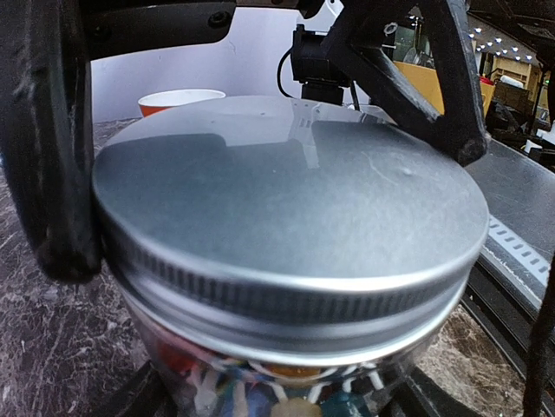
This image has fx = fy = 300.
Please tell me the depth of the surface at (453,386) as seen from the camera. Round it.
4 inches
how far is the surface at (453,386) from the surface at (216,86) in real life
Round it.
24 inches
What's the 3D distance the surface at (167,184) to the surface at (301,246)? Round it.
1 inch
